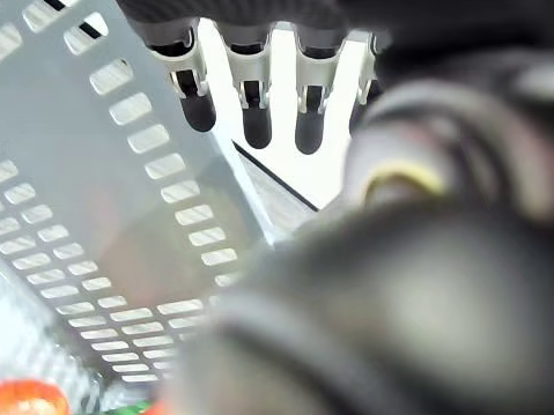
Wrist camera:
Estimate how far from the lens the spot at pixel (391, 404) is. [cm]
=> About 8.8 centimetres.
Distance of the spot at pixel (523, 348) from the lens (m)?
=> About 0.065 metres.
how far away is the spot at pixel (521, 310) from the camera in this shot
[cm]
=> About 6.6 centimetres.
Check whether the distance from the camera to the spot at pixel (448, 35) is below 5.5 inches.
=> Yes.
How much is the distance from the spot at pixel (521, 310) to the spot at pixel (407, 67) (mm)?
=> About 64 millimetres.
